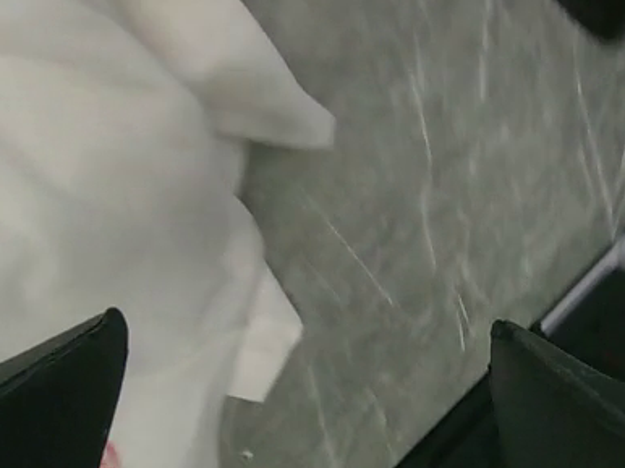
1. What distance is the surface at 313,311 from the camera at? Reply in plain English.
34.0 centimetres, roughly.
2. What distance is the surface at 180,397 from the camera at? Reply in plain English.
26.9 centimetres, roughly.
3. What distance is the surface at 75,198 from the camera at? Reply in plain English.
24.0 centimetres, roughly.
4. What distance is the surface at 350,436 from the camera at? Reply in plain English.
35.5 centimetres, roughly.
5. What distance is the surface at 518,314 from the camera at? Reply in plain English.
39.9 centimetres, roughly.
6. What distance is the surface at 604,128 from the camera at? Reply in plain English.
41.8 centimetres, roughly.
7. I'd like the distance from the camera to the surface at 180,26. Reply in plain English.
About 27.2 centimetres from the camera.
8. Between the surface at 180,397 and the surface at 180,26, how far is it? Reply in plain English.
roughly 15.7 centimetres
